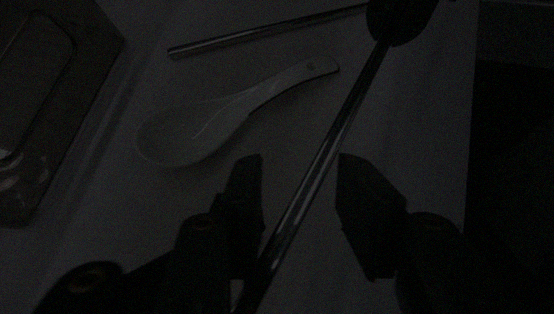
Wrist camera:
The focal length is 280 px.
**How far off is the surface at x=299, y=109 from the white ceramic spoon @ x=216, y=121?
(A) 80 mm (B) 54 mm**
(B)

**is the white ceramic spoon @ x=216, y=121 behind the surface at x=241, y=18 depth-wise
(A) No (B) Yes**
(A)

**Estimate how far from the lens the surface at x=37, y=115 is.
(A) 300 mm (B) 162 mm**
(B)

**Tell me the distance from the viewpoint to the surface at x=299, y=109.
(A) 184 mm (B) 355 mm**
(A)

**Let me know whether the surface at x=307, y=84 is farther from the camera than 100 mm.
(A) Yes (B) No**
(A)

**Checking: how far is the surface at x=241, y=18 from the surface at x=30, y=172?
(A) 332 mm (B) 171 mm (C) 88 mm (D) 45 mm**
(B)

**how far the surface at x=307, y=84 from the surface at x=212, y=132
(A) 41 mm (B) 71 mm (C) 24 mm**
(B)

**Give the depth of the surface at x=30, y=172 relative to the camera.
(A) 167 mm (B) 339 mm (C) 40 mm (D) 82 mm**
(A)

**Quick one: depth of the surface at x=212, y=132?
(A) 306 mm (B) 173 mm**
(B)

